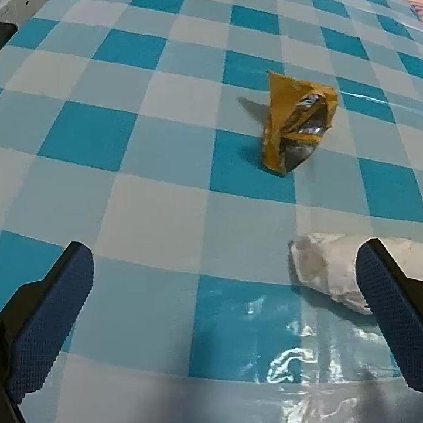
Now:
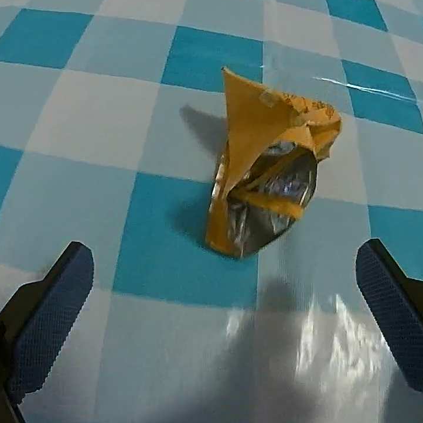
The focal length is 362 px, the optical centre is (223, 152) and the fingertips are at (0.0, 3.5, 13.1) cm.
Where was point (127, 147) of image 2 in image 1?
[207, 116]
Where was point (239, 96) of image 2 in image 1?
[278, 85]
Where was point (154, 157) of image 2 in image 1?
[225, 121]
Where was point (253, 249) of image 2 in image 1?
[290, 169]
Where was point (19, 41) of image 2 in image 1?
[115, 49]
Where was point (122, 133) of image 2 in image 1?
[203, 108]
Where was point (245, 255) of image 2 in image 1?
[287, 172]
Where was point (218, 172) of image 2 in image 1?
[265, 132]
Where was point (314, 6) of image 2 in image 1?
[316, 42]
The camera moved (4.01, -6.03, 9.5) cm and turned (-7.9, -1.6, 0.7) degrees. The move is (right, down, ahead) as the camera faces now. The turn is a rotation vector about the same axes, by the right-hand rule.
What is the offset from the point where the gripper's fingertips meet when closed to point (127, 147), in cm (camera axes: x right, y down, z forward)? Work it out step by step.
In image 1: (207, 116)
Lens distortion: small
Without the rotation = (207, 116) rotated by (7.9, 1.6, -0.7) degrees = (216, 65)
Disparity in x = 216 - 127 = 89 px
Pixels from centre = 216 - 223 = -7 px
Depth = (focal length × move right - pixels from centre × move ahead) / disparity = (362 × 4.01 - (-7) × 9.5) / 89 = (1451.62 - (-66.5)) / 89 = 1518.12 / 89 = 17.1 cm
Right of the camera = (x - centre x) × depth / focal length = (127 - 223) × 17.1 / 362 = -4.5 cm
Down from the camera = (y - centre y) × depth / focal length = (147 - 152) × 17.1 / 362 = -0.2 cm
Offset = (right, down, depth) - fingertips = (-4.5, -0.2, 17.1) - (0.0, 3.5, 13.1) = (-4.5, -3.7, 4.0) cm
Between the fingers? no
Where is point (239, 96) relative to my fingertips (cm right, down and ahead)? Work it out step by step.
In image 1: (278, 85)
Lens distortion: small
Without the rotation = (278, 85) rotated by (7.9, 1.6, -0.7) degrees = (289, 30)
Disparity in y = 30 - 96 = -66 px
Pixels from centre = 30 - 152 = -122 px
Depth = (focal length × move down - pixels from centre × move ahead) / disparity = (362 × (-6.03) - (-122) × 9.5) / (-66) = (-2182.86 - (-1159)) / (-66) = -1023.86 / (-66) = 15.5 cm
Right of the camera = (x - centre x) × depth / focal length = (239 - 223) × 15.5 / 362 = 0.7 cm
Down from the camera = (y - centre y) × depth / focal length = (96 - 152) × 15.5 / 362 = -2.4 cm
Offset = (right, down, depth) - fingertips = (0.7, -2.4, 15.5) - (0.0, 3.5, 13.1) = (0.7, -5.9, 2.4) cm
Between the fingers? no
